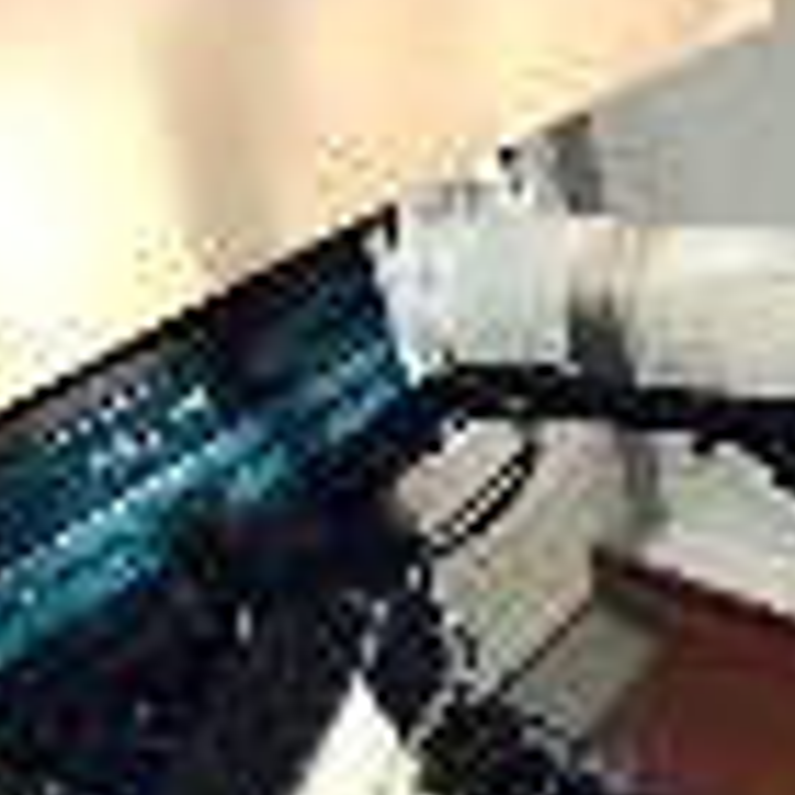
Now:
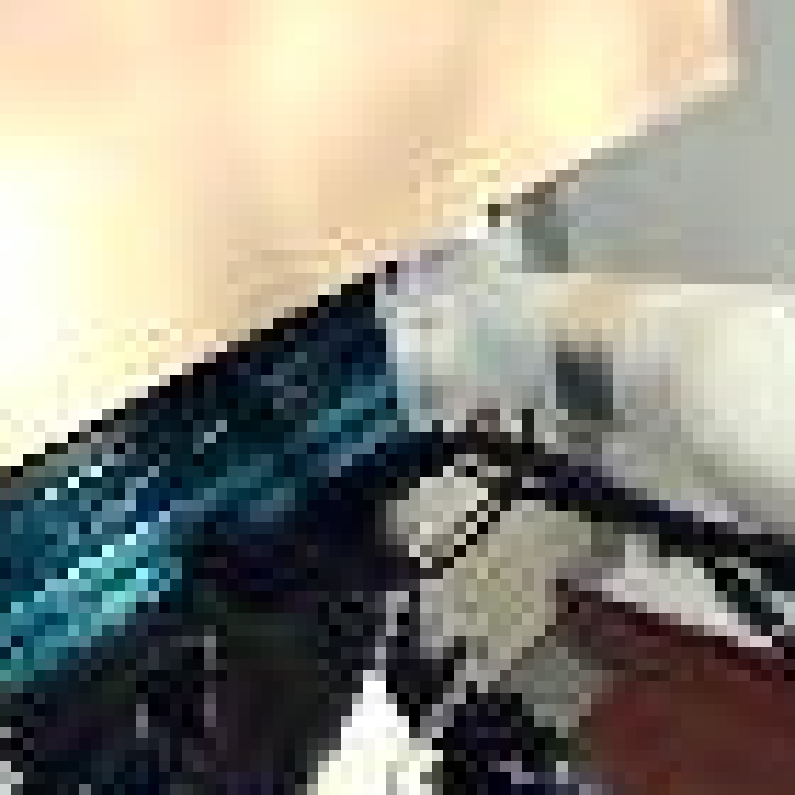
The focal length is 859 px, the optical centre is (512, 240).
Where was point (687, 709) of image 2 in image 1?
[732, 688]
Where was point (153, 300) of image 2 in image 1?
[127, 258]
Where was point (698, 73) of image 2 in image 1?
[720, 17]
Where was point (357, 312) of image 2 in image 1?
[353, 265]
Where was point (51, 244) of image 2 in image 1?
out of view
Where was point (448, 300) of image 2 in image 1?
[449, 255]
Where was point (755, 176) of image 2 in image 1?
out of view
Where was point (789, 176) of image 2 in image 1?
out of view
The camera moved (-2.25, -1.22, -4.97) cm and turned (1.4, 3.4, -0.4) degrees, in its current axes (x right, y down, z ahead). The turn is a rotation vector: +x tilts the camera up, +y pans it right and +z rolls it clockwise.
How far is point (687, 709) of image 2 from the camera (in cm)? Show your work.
Same point in image 1: (732, 688)
Lens distortion: too large to triangulate
Depth by eye ≈ 159.0 cm
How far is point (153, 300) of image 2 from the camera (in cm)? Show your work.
Same point in image 1: (127, 258)
Lens distortion: too large to triangulate
Depth by eye ≈ 39.7 cm
